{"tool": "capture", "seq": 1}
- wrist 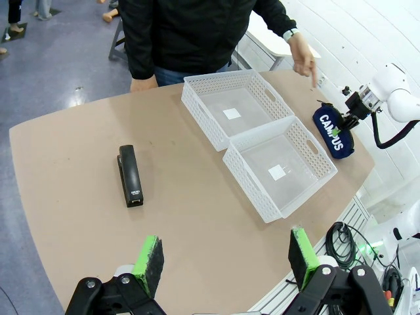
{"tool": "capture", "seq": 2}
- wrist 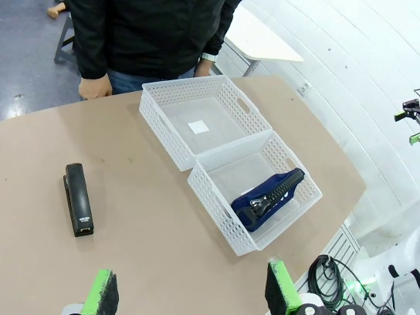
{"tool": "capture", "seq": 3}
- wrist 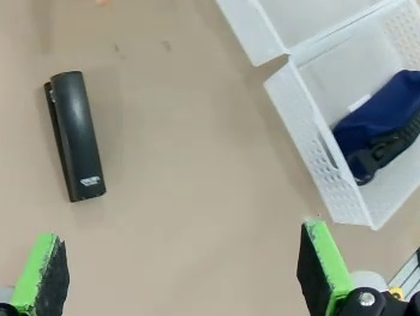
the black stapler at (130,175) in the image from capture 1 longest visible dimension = 12.1 cm
